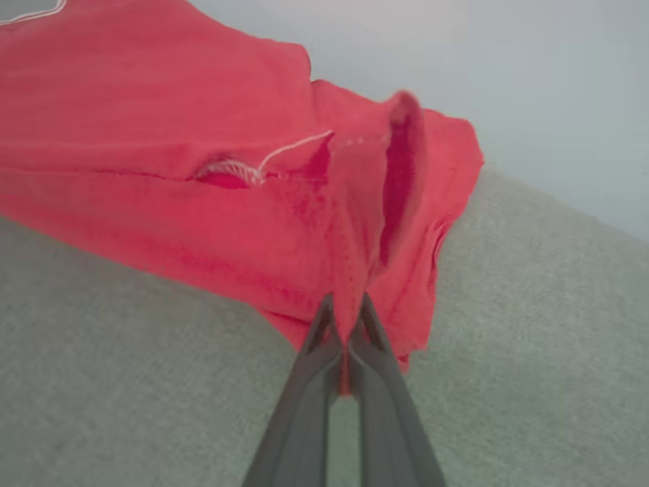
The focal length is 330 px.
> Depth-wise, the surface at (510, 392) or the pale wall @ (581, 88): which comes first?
Of the surface at (510, 392) and the pale wall @ (581, 88), the camera is closer to the surface at (510, 392).
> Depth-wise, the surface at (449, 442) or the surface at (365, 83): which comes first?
Of the surface at (449, 442) and the surface at (365, 83), the camera is closer to the surface at (449, 442).
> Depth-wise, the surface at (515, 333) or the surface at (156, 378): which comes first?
Of the surface at (515, 333) and the surface at (156, 378), the camera is closer to the surface at (156, 378).
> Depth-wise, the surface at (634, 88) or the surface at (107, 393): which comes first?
Of the surface at (634, 88) and the surface at (107, 393), the camera is closer to the surface at (107, 393).
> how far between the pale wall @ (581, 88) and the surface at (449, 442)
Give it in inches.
Going straight from the pale wall @ (581, 88) to the surface at (449, 442) covers 13.3 inches.
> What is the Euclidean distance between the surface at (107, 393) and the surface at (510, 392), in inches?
The Euclidean distance from the surface at (107, 393) to the surface at (510, 392) measures 7.7 inches.
